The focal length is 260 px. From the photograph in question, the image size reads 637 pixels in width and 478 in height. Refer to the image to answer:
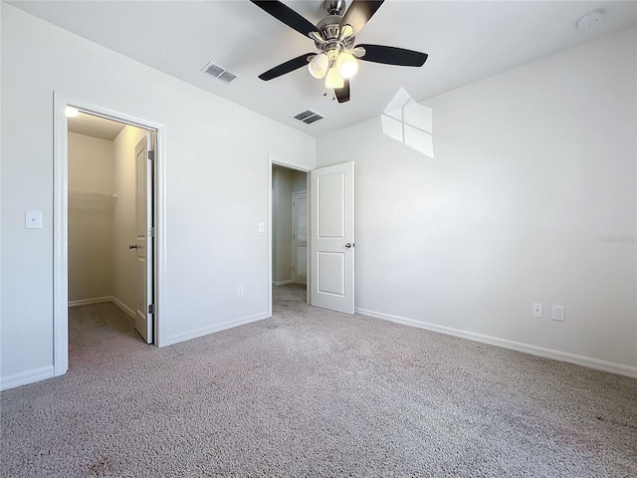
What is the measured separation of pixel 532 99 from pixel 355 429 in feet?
9.59

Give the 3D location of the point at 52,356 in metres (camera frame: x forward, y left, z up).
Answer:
(1.92, 1.93, -0.85)

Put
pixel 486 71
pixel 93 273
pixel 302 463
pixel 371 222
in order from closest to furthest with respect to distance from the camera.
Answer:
pixel 302 463 < pixel 486 71 < pixel 371 222 < pixel 93 273

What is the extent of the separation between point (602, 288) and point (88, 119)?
18.7ft

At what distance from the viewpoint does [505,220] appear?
2.44 m

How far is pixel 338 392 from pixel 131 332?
2.42m

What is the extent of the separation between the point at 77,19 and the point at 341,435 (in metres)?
3.17

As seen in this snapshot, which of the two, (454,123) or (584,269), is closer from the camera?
(584,269)

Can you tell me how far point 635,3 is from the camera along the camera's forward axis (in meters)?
1.72

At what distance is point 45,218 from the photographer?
189cm

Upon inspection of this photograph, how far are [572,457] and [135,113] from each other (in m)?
3.64

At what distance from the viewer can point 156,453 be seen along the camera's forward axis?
124 centimetres

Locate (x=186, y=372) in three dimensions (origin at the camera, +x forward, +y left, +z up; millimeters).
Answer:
(1981, 989, -1004)

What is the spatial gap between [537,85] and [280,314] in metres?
3.55

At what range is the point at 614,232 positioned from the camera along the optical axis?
6.50ft

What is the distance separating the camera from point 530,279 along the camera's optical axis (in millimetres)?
2328

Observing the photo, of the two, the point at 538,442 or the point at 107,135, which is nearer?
the point at 538,442

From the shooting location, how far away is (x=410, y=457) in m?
1.22

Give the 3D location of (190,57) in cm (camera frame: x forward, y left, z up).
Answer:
(223, 108, 154)

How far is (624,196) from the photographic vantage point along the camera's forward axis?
195 centimetres

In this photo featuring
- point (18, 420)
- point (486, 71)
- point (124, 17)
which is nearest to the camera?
point (18, 420)

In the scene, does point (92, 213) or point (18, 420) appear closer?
point (18, 420)

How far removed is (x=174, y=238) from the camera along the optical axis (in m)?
2.55
